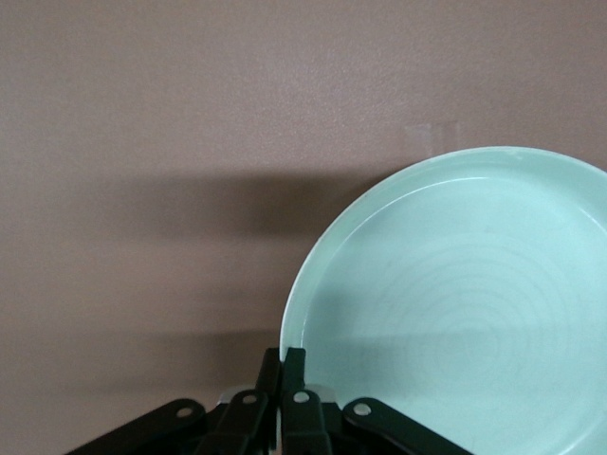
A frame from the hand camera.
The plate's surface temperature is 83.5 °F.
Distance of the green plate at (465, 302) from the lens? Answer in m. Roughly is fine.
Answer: 0.16 m.
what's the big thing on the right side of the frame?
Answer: a pale green plate
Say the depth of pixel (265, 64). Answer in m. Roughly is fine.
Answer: 0.15 m.
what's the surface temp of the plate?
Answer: The plate's surface is at 83.5 °F.
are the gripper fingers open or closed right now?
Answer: closed or nearly closed
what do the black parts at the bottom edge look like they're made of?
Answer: black plastic or metal
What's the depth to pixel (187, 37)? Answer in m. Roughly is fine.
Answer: 0.15 m.
